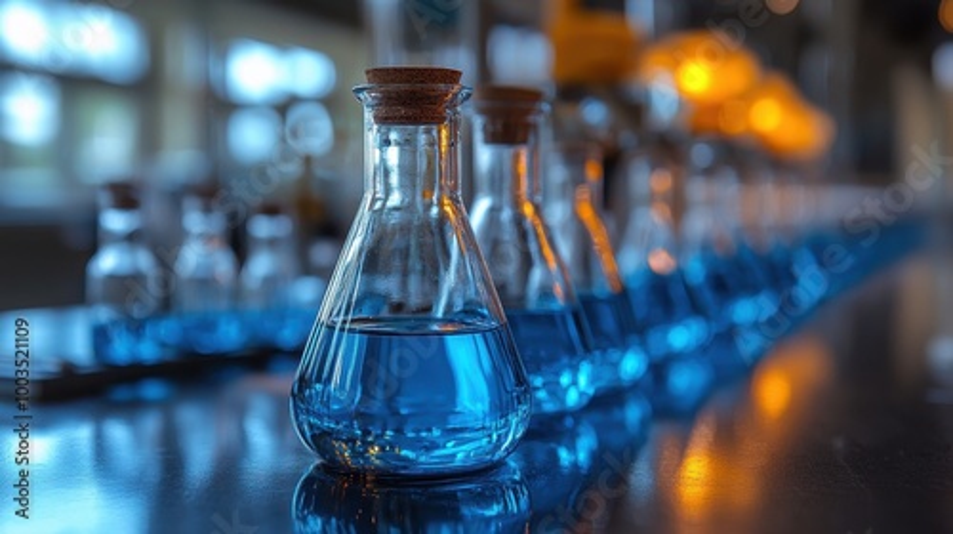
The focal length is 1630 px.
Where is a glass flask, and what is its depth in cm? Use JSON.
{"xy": [410, 308], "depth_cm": 60.1}
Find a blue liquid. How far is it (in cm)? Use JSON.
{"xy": [410, 395], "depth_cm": 56.6}
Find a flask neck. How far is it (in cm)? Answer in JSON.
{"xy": [412, 164], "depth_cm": 60.7}
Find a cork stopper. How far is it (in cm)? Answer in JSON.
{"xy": [410, 94], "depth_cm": 58.1}
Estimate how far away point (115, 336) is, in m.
0.907
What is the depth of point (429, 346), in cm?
57.7
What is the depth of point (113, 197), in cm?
90.3
